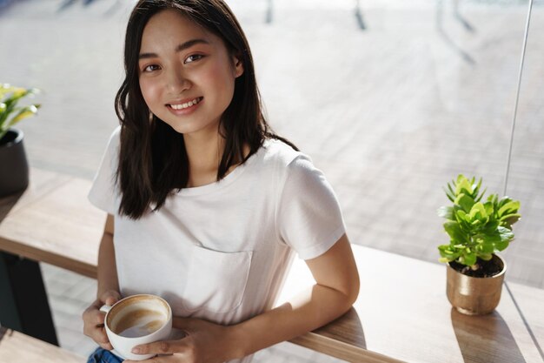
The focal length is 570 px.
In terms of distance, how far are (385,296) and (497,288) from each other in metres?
0.28

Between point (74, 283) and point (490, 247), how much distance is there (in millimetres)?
2213

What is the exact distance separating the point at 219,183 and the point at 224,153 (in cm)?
7

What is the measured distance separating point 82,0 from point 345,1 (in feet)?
13.6

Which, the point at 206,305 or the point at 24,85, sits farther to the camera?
the point at 24,85

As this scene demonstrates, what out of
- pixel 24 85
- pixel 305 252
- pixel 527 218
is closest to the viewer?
pixel 305 252

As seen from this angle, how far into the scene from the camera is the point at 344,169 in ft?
12.2

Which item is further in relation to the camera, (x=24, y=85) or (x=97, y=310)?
(x=24, y=85)

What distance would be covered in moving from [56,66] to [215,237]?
551cm

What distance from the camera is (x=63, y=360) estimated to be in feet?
5.47

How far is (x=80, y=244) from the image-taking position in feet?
5.58

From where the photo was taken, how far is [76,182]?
2.09m

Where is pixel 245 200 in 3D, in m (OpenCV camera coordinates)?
(-0.06, 0.04, 1.27)

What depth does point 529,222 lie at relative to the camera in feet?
9.85

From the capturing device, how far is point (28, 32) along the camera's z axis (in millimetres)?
7770

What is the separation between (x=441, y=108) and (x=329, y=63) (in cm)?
165

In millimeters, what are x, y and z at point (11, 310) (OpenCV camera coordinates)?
(-948, 469, 2074)

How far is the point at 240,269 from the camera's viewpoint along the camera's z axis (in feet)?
4.15

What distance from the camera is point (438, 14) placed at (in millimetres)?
6969

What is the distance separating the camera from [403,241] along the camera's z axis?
3.00 m

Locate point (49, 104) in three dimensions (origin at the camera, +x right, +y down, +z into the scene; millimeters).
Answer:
(-1994, -695, 5113)

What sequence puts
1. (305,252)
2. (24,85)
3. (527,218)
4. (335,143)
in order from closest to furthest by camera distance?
(305,252), (527,218), (335,143), (24,85)

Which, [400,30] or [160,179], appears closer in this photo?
[160,179]
